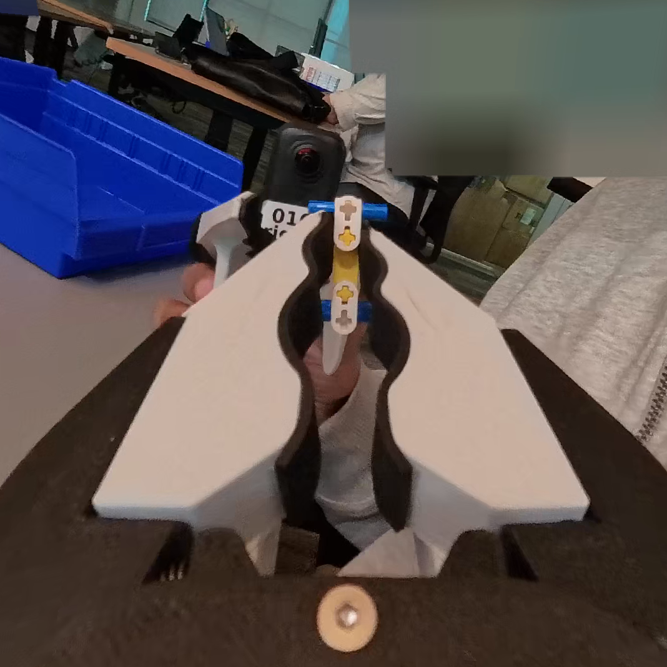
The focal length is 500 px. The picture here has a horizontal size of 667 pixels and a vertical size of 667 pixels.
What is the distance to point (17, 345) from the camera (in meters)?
0.316

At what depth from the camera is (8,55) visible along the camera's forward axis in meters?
2.087

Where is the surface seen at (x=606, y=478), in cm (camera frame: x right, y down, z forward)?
(3.7, 1.9, 6.9)

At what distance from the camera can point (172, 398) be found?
82 millimetres

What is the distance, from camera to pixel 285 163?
0.294 meters

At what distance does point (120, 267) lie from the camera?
1.450ft

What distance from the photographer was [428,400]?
0.264ft

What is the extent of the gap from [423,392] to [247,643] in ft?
0.138

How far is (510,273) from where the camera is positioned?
0.339 metres

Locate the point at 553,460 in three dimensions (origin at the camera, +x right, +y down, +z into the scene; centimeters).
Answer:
(3.1, 1.7, 7.1)

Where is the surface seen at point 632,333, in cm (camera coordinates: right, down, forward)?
(12.4, -0.2, 20.3)

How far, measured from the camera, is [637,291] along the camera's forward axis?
0.699ft

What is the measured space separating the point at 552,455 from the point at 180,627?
5.1cm

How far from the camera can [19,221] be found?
1.259ft
